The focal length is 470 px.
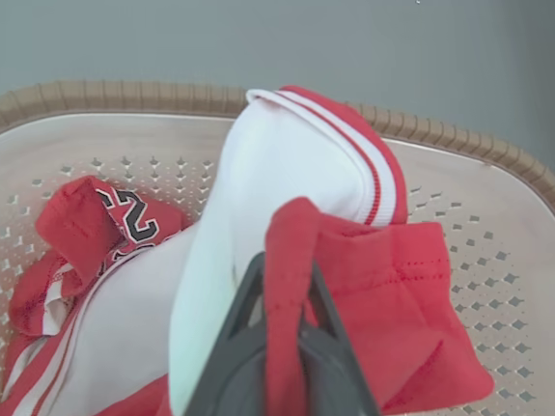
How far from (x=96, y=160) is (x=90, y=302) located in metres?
0.071

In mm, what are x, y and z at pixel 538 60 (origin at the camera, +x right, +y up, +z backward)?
(241, 137, -438)

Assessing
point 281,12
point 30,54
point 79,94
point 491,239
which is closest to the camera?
point 79,94

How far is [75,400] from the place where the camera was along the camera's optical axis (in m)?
0.216

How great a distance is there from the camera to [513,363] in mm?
247

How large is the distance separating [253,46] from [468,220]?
0.686 ft

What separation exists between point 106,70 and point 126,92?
0.556 feet

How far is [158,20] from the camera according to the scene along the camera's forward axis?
35.2 cm

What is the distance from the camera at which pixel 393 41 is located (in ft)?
1.318

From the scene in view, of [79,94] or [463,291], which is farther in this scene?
[463,291]

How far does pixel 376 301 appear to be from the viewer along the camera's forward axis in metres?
0.129

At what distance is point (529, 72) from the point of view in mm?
432

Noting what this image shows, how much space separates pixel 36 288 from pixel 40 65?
166mm

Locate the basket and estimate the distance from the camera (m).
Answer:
[124, 97], 0.183 m

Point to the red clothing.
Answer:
(425,316)

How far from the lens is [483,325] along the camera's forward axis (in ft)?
0.884

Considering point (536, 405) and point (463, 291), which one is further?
point (463, 291)

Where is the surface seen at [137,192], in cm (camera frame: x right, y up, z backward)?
(-7.3, 0.8, -24.5)

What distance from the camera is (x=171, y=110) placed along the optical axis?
7.55 inches
